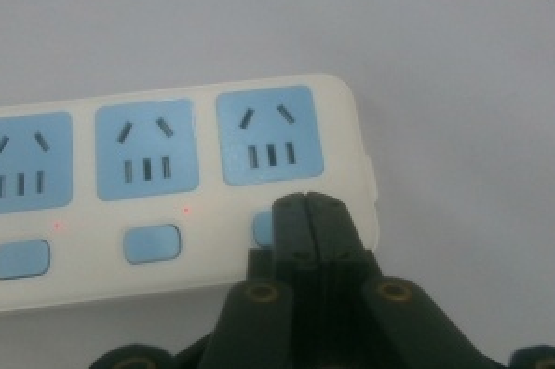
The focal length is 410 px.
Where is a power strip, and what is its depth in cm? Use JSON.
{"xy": [77, 202], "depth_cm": 13.2}
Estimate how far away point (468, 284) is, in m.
0.158
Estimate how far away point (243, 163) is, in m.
0.136
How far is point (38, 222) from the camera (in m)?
0.131
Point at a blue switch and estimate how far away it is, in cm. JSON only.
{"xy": [21, 258], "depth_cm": 12.8}
